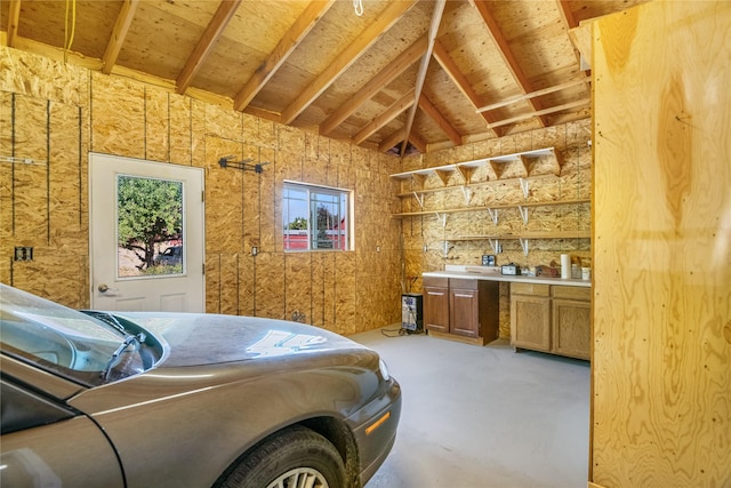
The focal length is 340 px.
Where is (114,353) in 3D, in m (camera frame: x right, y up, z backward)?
(-0.79, -0.35, -1.06)

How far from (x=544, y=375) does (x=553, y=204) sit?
2131 mm

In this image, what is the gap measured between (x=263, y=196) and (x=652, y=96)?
11.9ft

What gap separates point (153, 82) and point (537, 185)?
4.70m

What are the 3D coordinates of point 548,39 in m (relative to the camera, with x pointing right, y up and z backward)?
(1.89, 2.10, -3.45)

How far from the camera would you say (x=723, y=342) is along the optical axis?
1355mm

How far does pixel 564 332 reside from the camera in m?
3.74

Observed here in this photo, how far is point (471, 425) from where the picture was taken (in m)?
2.42

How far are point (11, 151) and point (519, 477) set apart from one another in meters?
4.17

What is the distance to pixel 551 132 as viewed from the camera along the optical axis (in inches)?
175

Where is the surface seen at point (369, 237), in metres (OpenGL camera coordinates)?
(0.06, 0.11, -5.38)

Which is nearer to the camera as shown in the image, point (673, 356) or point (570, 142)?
point (673, 356)

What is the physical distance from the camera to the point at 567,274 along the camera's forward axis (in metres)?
4.07

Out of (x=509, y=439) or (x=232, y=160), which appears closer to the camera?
(x=509, y=439)

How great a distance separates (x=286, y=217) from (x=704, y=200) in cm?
392

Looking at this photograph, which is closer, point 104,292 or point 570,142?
point 104,292

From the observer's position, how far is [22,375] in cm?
75

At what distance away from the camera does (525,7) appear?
3166mm

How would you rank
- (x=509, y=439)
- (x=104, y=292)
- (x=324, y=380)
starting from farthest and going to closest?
(x=104, y=292)
(x=509, y=439)
(x=324, y=380)

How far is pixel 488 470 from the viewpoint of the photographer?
76.2 inches

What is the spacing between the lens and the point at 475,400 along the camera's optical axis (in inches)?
111

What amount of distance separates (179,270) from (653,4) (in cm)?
395

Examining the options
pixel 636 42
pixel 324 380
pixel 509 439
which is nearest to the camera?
pixel 324 380
